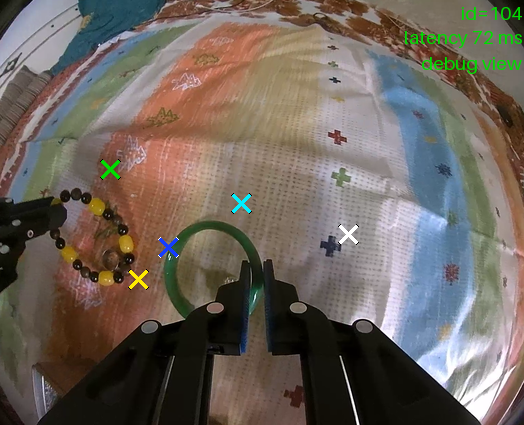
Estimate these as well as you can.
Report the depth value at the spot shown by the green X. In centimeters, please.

17.1 cm

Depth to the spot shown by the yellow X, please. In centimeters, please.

14.0 cm

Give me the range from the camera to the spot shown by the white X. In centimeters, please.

15.3 cm

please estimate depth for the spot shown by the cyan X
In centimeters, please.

16.4 cm

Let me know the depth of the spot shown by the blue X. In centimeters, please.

15.1 cm

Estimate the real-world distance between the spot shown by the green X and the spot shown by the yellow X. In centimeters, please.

11.8 cm

